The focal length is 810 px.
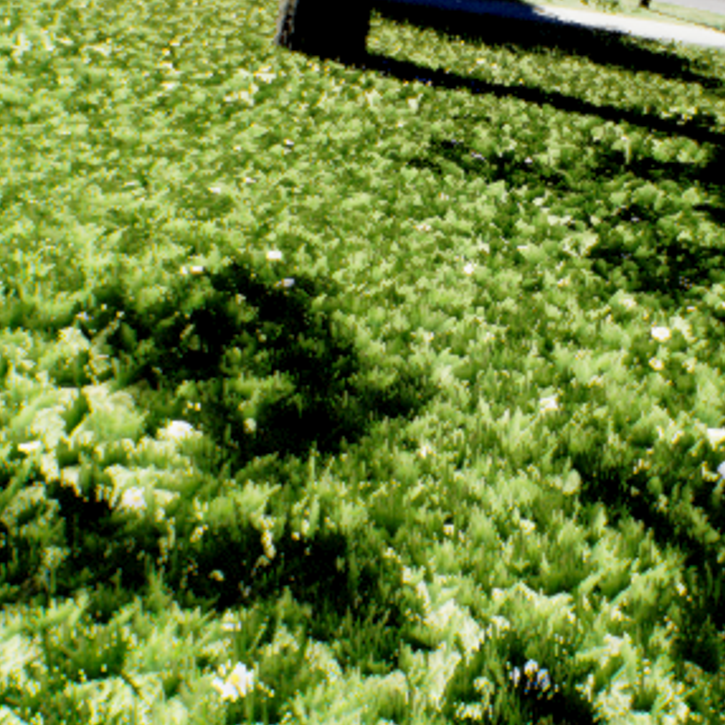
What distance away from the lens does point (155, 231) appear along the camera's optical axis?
3306 millimetres

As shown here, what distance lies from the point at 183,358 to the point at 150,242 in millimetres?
682

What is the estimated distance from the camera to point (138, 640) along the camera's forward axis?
186 cm

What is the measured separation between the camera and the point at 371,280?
10.2ft

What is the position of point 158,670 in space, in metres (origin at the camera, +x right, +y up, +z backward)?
(-0.37, -0.56, -1.80)

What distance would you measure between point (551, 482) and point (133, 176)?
2388mm

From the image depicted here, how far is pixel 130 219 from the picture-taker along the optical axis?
3375mm

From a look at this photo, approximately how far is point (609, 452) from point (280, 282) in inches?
52.6

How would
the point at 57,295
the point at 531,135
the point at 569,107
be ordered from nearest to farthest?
the point at 57,295 → the point at 531,135 → the point at 569,107

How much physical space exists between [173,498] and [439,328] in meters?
1.11

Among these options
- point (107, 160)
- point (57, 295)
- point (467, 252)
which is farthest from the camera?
point (107, 160)

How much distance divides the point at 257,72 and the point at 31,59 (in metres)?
1.52

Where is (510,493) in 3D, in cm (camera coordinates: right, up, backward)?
(40, -33, -219)

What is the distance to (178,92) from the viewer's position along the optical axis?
17.3 ft

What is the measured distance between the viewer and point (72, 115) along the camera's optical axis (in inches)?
181

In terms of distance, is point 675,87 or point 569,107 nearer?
point 569,107

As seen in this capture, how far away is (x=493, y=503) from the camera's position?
2.15 meters

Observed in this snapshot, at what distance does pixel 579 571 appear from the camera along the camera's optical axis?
1.98m

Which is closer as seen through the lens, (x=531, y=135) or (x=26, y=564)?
(x=26, y=564)

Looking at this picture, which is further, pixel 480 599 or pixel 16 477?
pixel 16 477

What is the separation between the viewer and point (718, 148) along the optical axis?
541cm

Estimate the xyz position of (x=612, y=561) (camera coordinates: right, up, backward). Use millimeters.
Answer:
(601, -460, -1995)

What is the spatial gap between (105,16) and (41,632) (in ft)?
22.8
